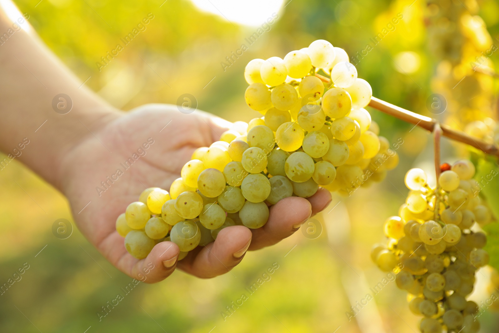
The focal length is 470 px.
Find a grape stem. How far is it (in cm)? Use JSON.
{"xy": [437, 167], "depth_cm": 26.3}
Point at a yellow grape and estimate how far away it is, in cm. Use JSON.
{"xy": [336, 103], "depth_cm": 24.3}
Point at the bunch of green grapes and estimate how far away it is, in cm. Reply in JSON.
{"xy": [270, 154], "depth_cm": 26.1}
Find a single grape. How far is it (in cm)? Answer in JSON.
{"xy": [186, 235], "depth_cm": 25.8}
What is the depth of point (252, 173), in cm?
25.4
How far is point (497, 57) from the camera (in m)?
0.39
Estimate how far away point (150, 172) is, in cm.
37.7
